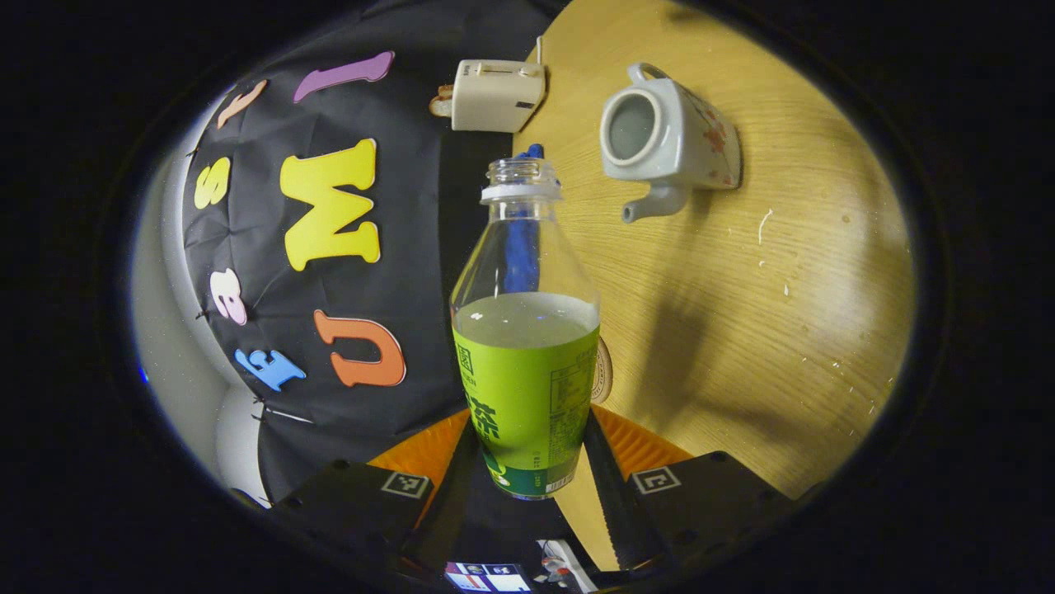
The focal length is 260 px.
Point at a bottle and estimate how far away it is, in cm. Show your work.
Location: (525, 298)
Opposite edges: (453, 333), (598, 324)
Size in pixels = √((598 - 453)² + (333 - 324)²) = 145 px
Actual size ≈ 5.2 cm
Depth = focal length · actual size / size in pixels = 260 · 5.2 / 145 = 9.3 cm
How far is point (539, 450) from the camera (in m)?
0.097
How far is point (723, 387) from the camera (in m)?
0.112
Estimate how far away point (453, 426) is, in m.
0.114
